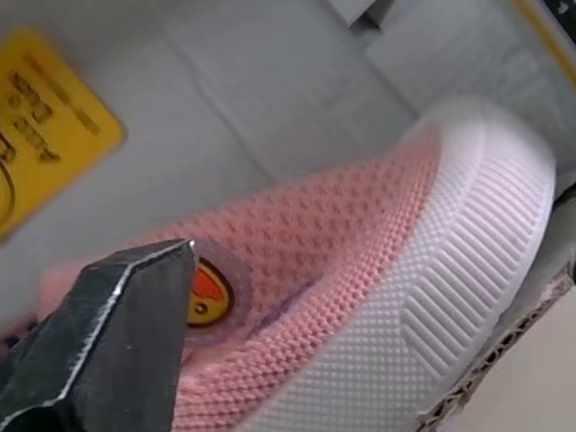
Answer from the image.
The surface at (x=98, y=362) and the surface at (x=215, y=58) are 13.5 cm apart.
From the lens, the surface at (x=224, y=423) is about 10.7 cm away.
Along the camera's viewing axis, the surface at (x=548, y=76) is 13.2 cm out.
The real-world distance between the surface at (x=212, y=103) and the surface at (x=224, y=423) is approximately 10.2 cm.
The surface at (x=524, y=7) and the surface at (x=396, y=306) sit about 7.1 cm from each other.
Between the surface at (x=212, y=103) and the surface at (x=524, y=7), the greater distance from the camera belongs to the surface at (x=212, y=103).
